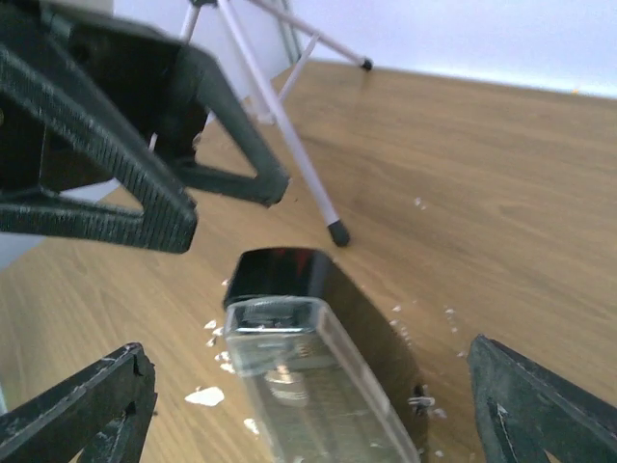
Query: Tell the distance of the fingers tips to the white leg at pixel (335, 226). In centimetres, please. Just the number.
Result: 30.1
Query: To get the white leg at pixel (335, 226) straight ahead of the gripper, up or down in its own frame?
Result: down
